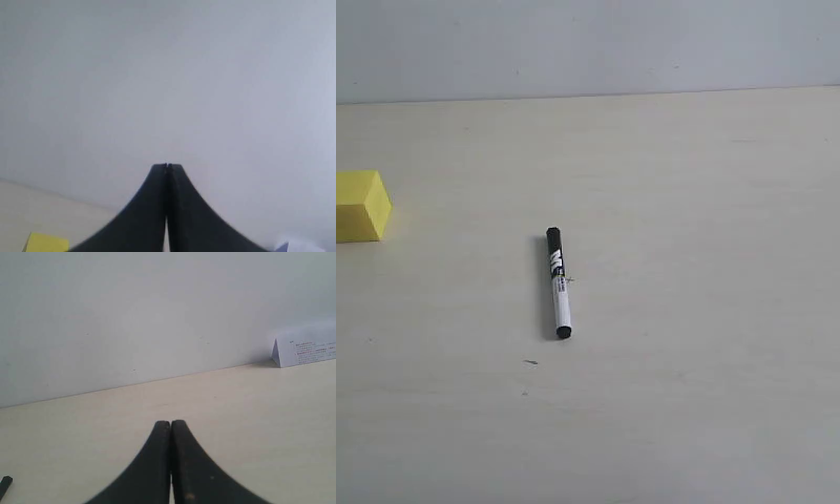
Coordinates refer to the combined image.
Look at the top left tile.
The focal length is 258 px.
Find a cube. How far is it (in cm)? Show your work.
Location: (46, 243)
Opposite edges: (26, 242), (69, 242)
Size in the image = 69 − 26 = 43 px
Real size ≈ 6.4 cm
Depth = focal length × real size ÷ size in the image = 258 × 6.4 ÷ 43 = 38.4 cm
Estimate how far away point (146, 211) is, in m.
0.08
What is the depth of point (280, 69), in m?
0.68
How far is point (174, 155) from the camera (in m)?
0.72
